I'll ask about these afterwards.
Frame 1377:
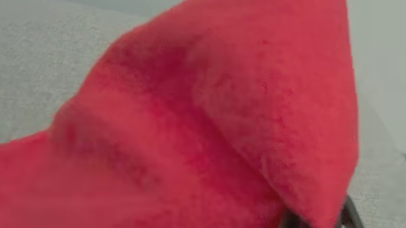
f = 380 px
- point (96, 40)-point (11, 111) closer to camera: point (11, 111)
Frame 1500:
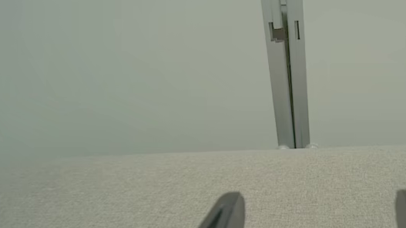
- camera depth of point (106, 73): 904 mm
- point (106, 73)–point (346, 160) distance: 594 mm
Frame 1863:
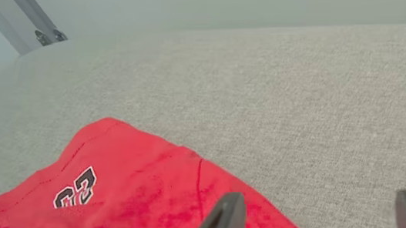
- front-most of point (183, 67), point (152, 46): point (183, 67)
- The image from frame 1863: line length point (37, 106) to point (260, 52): 241 mm
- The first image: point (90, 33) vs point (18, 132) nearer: point (18, 132)
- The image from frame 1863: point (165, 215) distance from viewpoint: 209 mm
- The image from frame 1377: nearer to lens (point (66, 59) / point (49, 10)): point (66, 59)
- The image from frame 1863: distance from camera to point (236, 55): 368 mm
